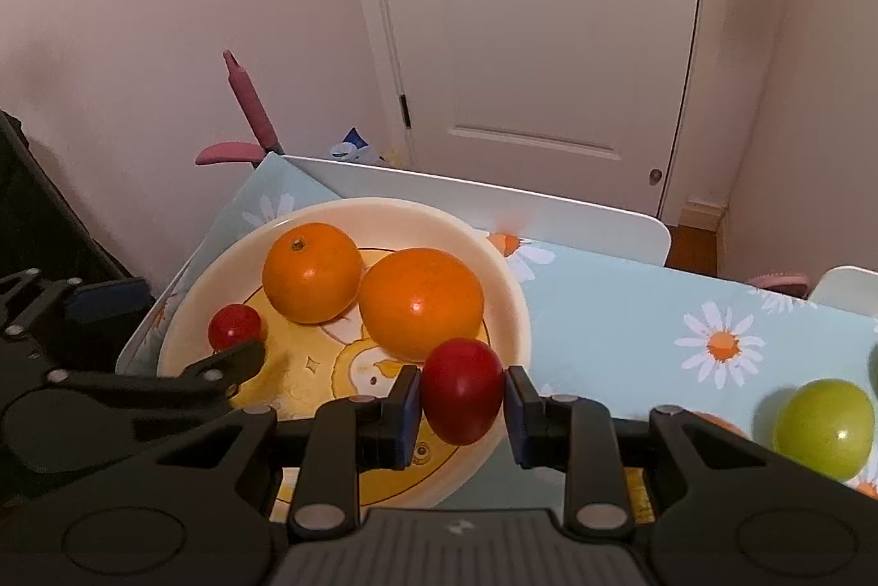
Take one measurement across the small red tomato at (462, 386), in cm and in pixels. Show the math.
True size ≈ 3.1 cm
Opposite edges: (462, 338), (462, 445)
Apparent size = 445 - 338 = 107 px
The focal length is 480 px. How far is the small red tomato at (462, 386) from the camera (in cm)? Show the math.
Distance = focal length · true size / apparent size = 480 · 3.1 / 107 = 13.9 cm
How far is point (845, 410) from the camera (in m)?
0.157
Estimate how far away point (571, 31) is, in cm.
100.9
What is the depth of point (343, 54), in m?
1.116
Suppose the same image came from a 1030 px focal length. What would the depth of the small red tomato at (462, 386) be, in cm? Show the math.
Distance = focal length · true size / apparent size = 1030 · 3.1 / 107 = 29.8 cm
